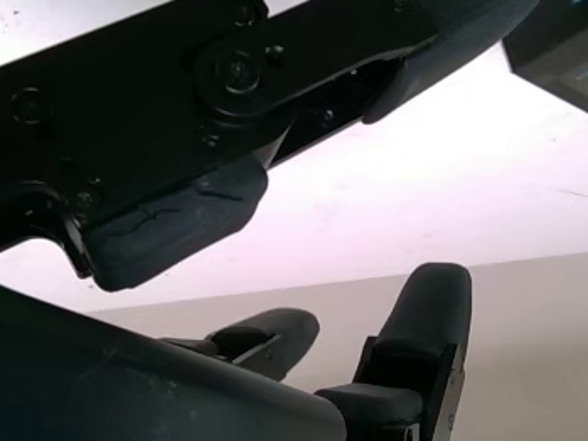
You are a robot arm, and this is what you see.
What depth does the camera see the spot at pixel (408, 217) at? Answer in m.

0.59

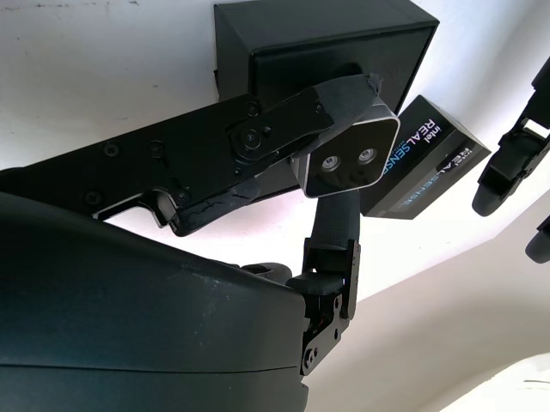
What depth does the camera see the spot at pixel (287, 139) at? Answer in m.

0.09

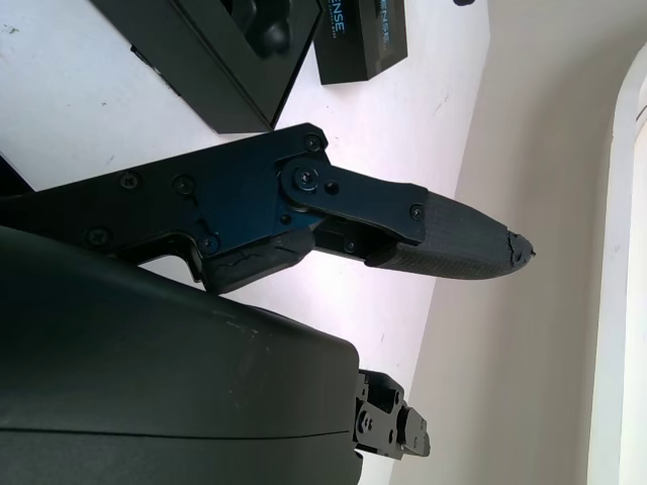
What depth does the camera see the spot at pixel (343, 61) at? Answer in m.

0.28

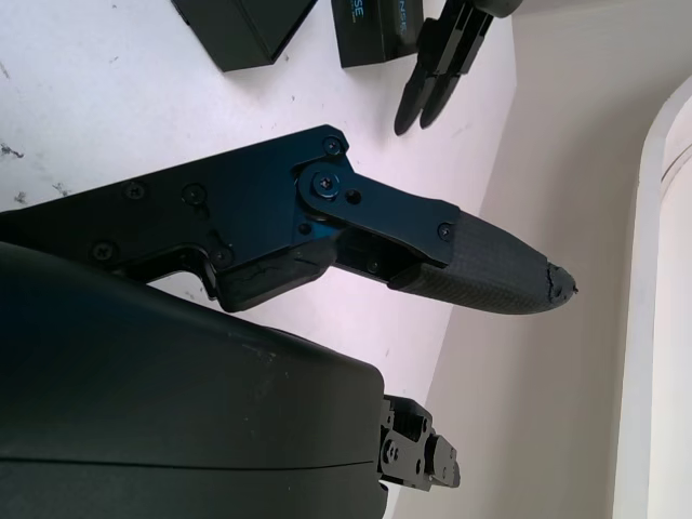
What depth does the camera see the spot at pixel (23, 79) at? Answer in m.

0.16

